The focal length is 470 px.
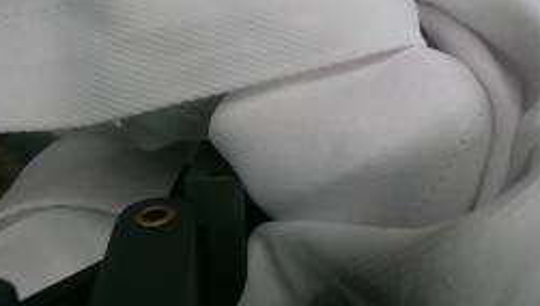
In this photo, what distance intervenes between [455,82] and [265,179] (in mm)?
40

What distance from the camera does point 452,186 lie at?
86 mm

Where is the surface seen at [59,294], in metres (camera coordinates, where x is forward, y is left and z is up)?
(0.070, 0.030, -0.020)

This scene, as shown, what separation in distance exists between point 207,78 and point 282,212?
2.9 centimetres

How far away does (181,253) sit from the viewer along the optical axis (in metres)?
0.07

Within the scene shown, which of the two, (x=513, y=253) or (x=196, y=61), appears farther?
(x=196, y=61)

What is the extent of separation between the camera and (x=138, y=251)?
0.222ft

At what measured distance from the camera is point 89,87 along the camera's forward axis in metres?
0.09

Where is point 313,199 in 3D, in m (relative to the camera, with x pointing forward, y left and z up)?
(0.088, -0.008, -0.008)

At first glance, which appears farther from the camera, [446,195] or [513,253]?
[446,195]

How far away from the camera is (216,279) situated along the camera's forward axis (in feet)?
0.28

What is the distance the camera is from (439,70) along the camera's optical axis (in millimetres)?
88

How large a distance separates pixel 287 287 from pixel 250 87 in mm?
37

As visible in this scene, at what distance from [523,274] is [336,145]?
36 mm

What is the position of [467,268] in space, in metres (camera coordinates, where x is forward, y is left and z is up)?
(0.063, -0.027, -0.015)

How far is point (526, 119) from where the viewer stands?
0.09m

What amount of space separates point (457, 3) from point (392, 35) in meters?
0.02

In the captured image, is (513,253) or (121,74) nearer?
(513,253)

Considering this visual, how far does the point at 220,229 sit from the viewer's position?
0.279ft

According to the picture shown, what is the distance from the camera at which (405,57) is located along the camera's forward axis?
8.8 centimetres
